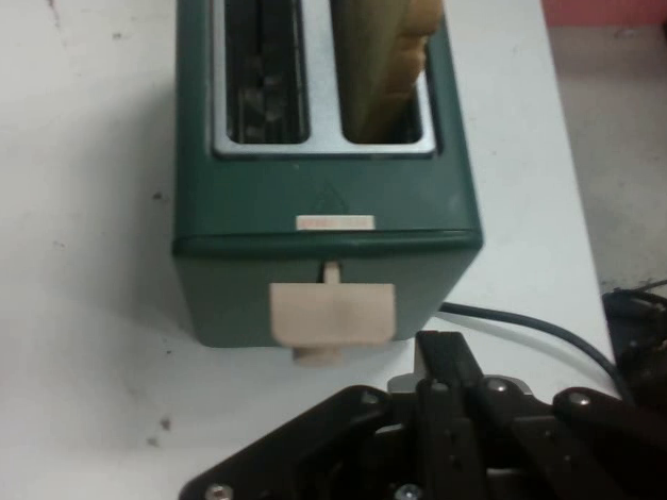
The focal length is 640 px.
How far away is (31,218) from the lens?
41.9cm

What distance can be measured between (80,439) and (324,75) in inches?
9.74

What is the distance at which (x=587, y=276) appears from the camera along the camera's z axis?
44.2 centimetres

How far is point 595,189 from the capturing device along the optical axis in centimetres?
141.3

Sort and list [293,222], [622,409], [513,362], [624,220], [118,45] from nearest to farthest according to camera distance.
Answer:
1. [622,409]
2. [293,222]
3. [513,362]
4. [118,45]
5. [624,220]

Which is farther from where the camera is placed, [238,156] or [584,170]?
[584,170]

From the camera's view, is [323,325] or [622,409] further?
[323,325]

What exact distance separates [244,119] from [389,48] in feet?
0.407

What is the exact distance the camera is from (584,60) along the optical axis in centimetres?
155.0

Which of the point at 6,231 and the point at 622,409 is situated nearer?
the point at 622,409

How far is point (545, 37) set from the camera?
0.522m

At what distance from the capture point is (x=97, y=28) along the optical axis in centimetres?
48.3

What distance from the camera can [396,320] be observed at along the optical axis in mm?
353

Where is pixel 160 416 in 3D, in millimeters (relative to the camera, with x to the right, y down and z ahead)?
(-101, 97, 378)

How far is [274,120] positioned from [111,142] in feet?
0.448

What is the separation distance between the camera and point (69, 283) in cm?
40.4

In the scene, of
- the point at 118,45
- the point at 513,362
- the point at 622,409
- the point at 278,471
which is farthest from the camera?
the point at 118,45

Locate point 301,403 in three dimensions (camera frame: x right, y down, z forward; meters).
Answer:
(-0.019, 0.093, 0.388)

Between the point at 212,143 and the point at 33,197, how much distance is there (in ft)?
0.712

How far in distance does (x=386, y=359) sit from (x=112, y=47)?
0.302 m

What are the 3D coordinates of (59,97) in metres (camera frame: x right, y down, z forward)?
(-0.193, -0.108, 0.457)

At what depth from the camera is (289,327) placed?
25.4 cm
